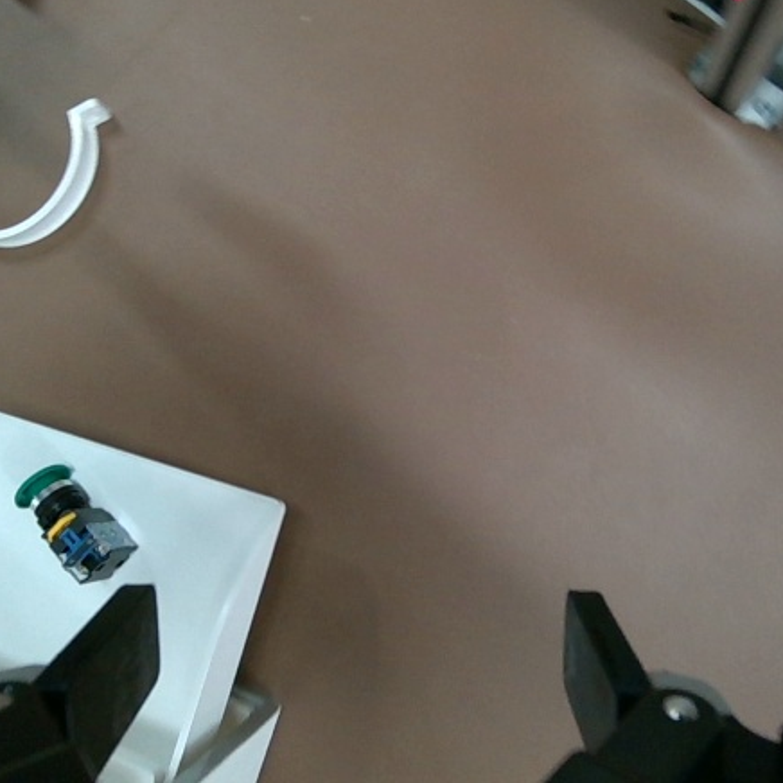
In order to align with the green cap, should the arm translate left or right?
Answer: Left
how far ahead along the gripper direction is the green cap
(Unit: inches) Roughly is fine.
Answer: 12 in
